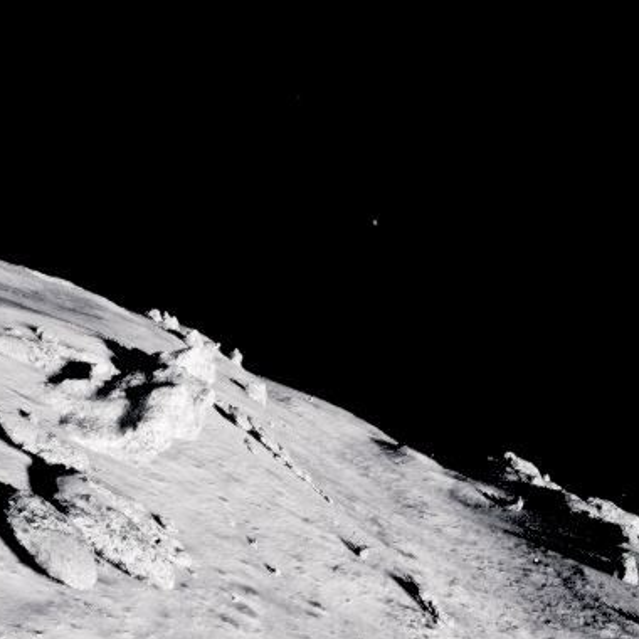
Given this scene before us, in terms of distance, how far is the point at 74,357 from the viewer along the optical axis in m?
18.6

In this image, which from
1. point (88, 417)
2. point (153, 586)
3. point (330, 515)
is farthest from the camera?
point (330, 515)

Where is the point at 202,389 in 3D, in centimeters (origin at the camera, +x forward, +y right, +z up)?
(1951, -422, -263)

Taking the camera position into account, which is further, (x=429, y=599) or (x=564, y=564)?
(x=564, y=564)

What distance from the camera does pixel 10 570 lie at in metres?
7.19

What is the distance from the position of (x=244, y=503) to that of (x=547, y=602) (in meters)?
40.1

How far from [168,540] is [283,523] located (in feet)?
27.1

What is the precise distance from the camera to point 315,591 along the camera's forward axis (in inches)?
606

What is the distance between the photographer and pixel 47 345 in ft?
57.7

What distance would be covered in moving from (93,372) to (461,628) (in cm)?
1785

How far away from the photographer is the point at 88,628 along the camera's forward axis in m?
7.15

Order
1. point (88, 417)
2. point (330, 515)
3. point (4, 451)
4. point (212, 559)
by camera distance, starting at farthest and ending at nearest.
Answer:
1. point (330, 515)
2. point (88, 417)
3. point (212, 559)
4. point (4, 451)

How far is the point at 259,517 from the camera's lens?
706 inches

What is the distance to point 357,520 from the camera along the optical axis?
30927mm

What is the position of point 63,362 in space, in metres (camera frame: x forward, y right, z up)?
(17.68, -8.37, -1.49)

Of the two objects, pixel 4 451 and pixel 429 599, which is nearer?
pixel 4 451

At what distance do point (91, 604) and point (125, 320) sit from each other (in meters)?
58.1

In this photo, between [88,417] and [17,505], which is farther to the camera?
[88,417]

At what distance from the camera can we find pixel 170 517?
522 inches

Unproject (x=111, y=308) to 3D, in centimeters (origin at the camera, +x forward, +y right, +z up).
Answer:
(6780, -2594, 103)

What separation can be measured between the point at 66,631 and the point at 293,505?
15.4 meters

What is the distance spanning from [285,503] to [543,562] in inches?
2090

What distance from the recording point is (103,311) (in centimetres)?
6060
